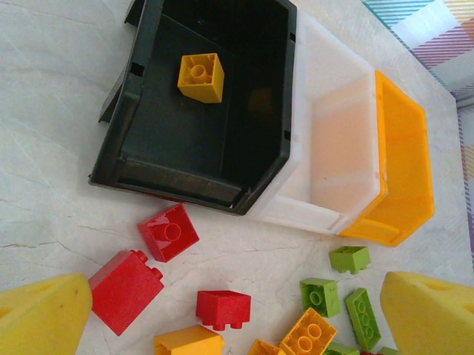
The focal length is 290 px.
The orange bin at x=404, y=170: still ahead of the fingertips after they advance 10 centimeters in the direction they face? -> yes
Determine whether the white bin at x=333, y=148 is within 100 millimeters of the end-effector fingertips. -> no
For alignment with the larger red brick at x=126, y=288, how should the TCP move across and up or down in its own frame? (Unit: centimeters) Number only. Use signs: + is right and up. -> -6.6, -6.6
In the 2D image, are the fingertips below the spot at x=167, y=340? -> no
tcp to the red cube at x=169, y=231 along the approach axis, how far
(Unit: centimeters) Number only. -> 10.4
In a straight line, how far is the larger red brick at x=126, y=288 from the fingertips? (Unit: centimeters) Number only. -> 11.1
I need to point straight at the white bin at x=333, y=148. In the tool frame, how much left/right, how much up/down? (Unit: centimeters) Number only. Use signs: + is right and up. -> 11.1, -3.8
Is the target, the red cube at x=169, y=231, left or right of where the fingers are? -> left
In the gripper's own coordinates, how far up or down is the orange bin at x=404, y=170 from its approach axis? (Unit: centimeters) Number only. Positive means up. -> -8.1
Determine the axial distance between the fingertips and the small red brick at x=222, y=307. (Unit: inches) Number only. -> 3.2
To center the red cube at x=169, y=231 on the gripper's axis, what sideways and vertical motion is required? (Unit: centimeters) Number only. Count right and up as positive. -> -4.6, -5.4
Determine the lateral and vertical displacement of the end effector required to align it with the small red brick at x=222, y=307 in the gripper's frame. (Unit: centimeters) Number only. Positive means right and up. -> -0.8, -10.6
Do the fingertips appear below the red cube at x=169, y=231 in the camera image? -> yes
